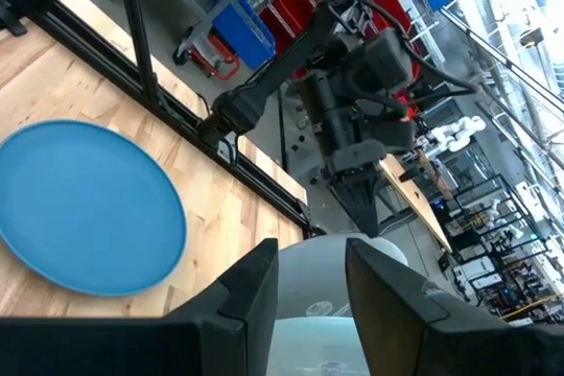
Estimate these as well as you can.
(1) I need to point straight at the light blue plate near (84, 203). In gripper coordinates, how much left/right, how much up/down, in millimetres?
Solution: left 274 and down 119
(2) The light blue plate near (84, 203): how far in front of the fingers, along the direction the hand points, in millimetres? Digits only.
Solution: 319
